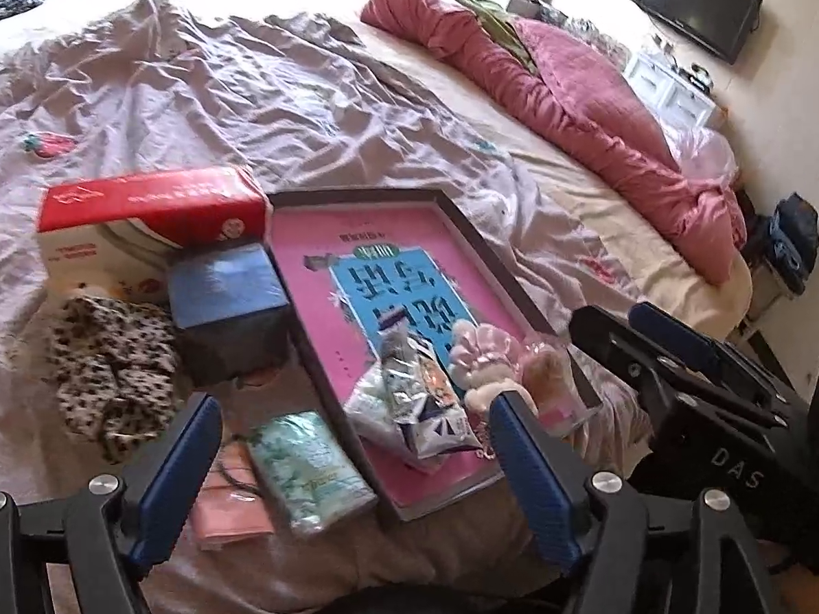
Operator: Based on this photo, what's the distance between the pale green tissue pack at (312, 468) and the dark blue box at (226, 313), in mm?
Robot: 107 mm
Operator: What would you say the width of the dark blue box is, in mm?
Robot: 75 mm
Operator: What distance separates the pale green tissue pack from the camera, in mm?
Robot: 229 mm
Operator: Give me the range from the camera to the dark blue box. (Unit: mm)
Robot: 252 mm
